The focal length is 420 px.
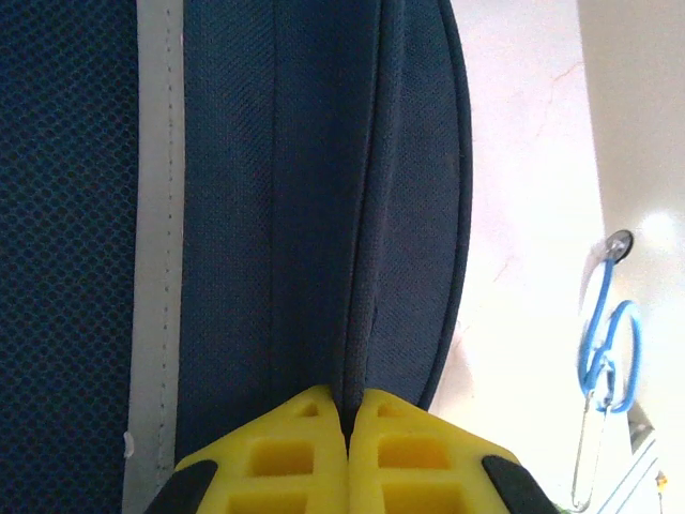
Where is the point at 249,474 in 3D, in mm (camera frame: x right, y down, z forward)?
(-14, 32, 62)

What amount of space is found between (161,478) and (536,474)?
1.435 feet

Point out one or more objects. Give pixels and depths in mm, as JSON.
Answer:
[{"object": "navy fabric", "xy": [359, 321], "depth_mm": 86}, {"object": "blue carabiner", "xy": [607, 344], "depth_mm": 482}]

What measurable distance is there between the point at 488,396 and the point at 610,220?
0.305 m

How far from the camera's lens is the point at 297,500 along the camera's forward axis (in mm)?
59

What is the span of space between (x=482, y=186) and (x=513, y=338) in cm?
14.7

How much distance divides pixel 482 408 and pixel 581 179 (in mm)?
273

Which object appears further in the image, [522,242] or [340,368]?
[522,242]

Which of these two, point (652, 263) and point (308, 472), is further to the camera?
point (652, 263)

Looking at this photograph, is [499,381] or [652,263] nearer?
[499,381]

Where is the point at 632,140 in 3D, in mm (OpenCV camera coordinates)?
(341, -136, 492)

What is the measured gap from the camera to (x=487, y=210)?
0.367m

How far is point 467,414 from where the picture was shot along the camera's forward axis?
0.360 m

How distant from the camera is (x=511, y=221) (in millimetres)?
387

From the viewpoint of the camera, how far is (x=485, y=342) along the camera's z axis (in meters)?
0.371

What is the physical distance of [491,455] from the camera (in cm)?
6.3

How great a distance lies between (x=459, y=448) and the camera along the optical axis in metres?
0.066

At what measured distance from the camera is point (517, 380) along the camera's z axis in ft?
1.308
